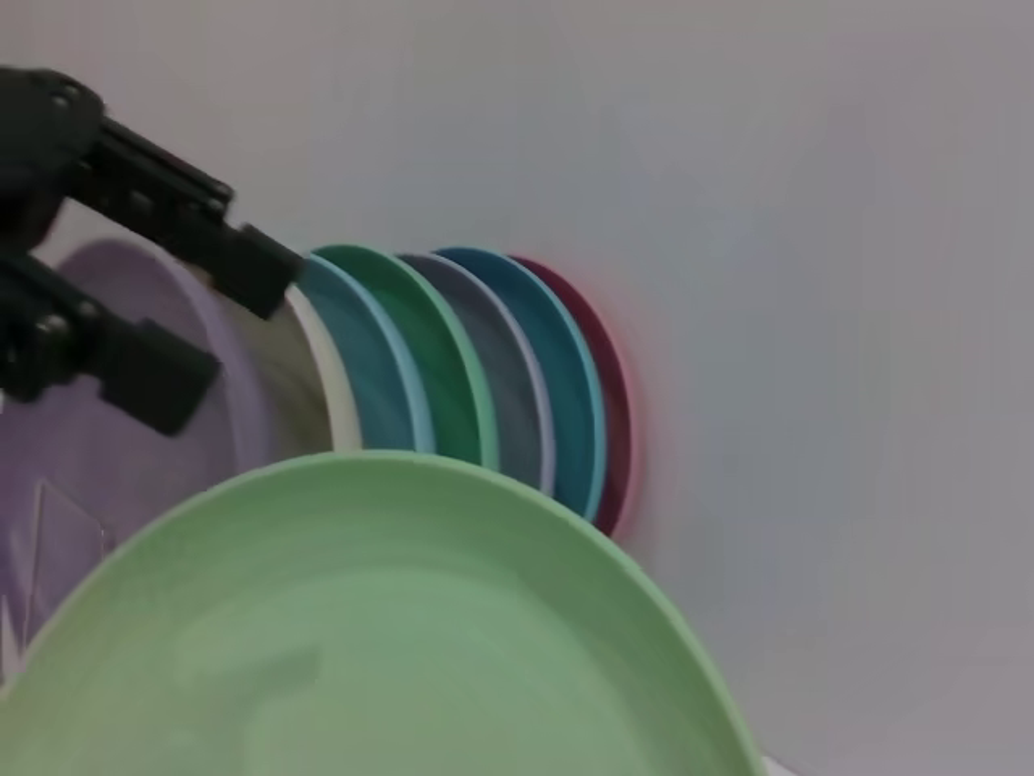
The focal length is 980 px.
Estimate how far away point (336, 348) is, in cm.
38.8
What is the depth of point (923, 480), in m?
0.38
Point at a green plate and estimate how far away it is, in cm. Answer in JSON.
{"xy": [440, 343], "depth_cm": 40.3}
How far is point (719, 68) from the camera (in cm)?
41.0
